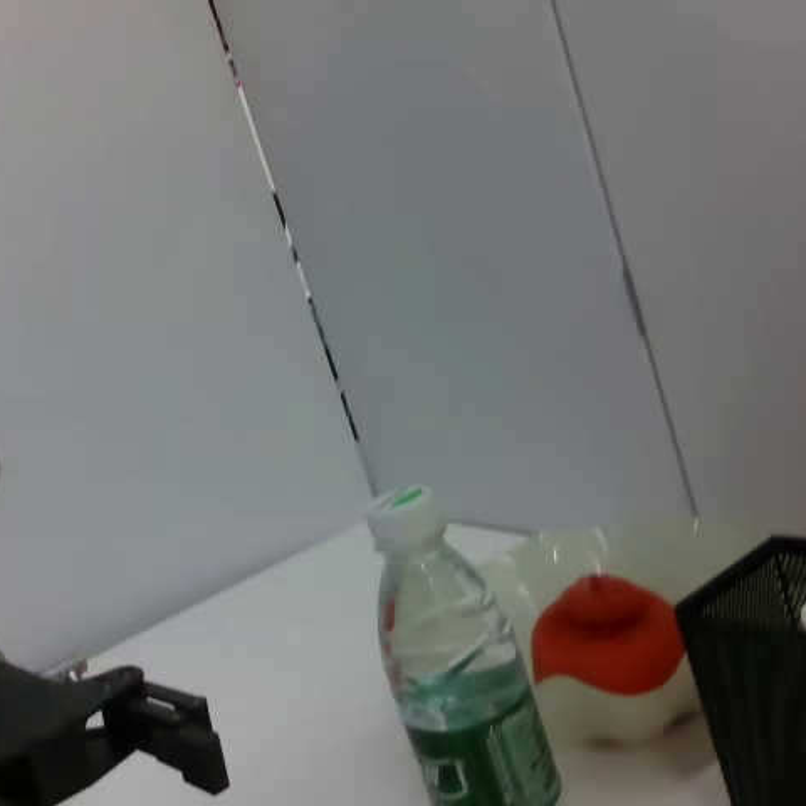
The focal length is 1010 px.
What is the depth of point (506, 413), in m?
0.822
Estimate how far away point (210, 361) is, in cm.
97.1
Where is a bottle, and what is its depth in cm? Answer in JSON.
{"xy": [455, 689], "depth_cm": 42.9}
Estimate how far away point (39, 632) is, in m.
0.912
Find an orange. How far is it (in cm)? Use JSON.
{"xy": [607, 630], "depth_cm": 54.0}
